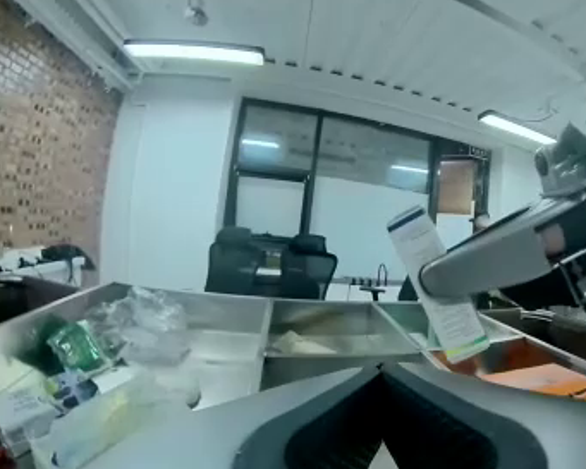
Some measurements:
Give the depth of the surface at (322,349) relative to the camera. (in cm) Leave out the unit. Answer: 41.8
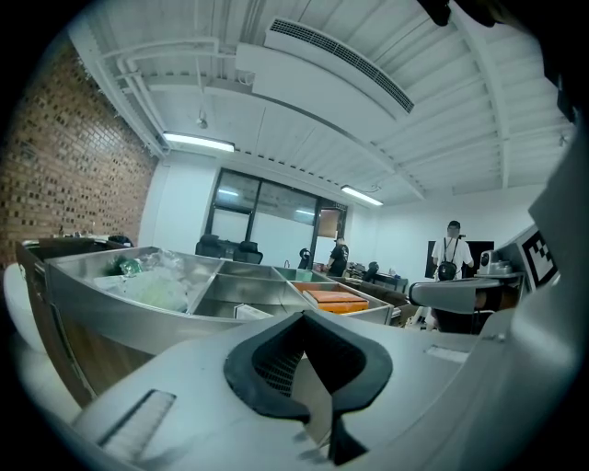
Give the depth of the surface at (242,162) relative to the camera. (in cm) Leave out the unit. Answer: 247.4
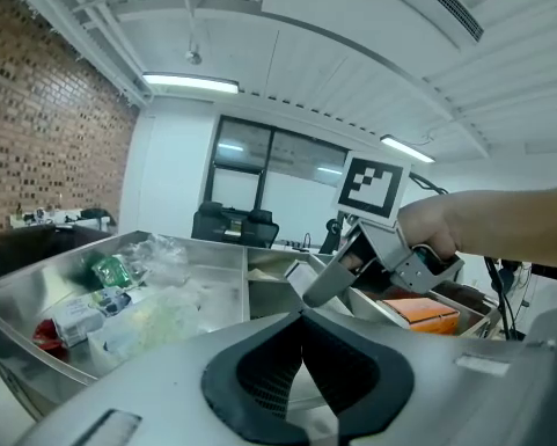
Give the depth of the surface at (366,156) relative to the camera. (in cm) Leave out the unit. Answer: 15.8
